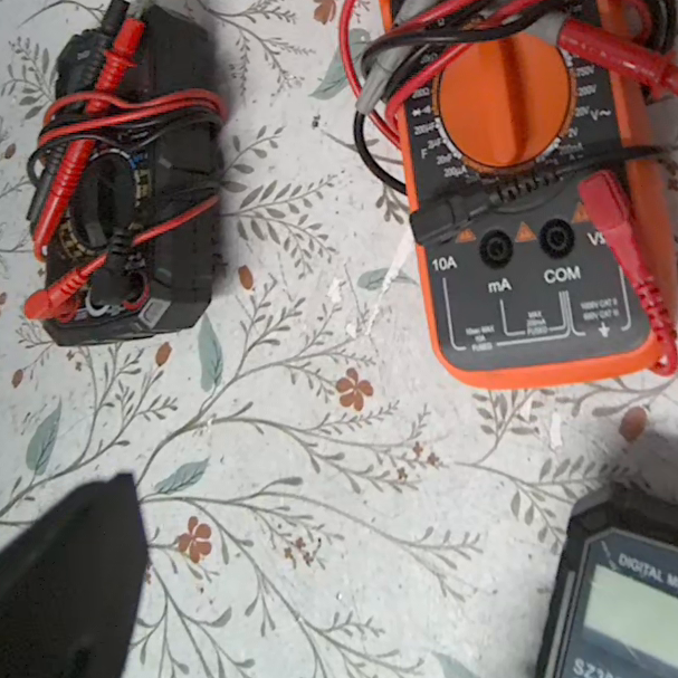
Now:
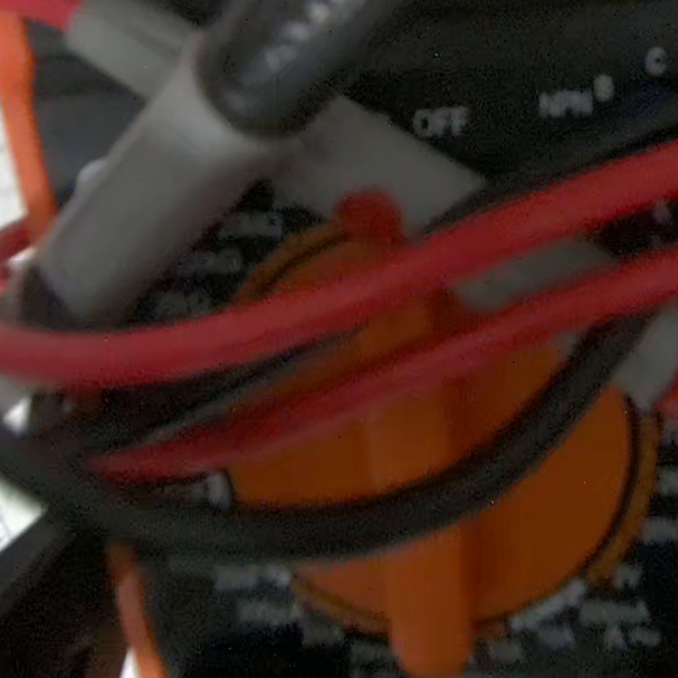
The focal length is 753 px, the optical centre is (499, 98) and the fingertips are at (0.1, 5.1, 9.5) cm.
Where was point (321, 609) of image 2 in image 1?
[472, 166]
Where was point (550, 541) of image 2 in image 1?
[546, 122]
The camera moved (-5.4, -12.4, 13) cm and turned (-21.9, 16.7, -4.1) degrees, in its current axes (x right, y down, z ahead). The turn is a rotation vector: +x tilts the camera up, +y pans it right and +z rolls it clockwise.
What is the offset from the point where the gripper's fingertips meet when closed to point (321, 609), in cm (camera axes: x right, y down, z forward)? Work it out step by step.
Match in image 1: (472, 166)
Lens distortion: small
With the camera's turn undone = (472, 166) rotated by (21.9, -16.7, 4.1) degrees = (240, -146)
Disparity in y = -146 - 609 = -755 px
Pixels from centre = -146 - 98 = -244 px
Depth = (focal length · move down - pixels from centre · move ahead) / disparity = (753 · (-12.4) - (-244) · 13) / (-755) = (-9337.2 - (-3172)) / (-755) = -6165.2 / (-755) = 8.2 cm
Right of the camera ≈ -1.9 cm
Down from the camera ≈ 5.2 cm
Offset = (right, down, depth) - fingertips = (-1.9, 5.2, 8.2) - (0.1, 5.1, 9.5) = (-2.0, 0.1, -1.3) cm
Between the fingers? yes
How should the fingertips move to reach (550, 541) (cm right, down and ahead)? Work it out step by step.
Match in image 1: (546, 122)
Lens distortion: small
With the camera's turn undone = (546, 122) rotated by (21.9, -16.7, 4.1) degrees = (326, -187)
Disparity in y = -187 - 541 = -728 px
Pixels from centre = -187 - 98 = -285 px
Depth = (focal length · move down - pixels from centre · move ahead) / disparity = (753 · (-12.4) - (-285) · 13) / (-728) = (-9337.2 - (-3705)) / (-728) = -5632.2 / (-728) = 7.7 cm
Right of the camera ≈ 0.5 cm
Down from the camera ≈ 4.3 cm
Offset = (right, down, depth) - fingertips = (0.5, 4.3, 7.7) - (0.1, 5.1, 9.5) = (0.4, -0.8, -1.8) cm
Between the fingers? maybe
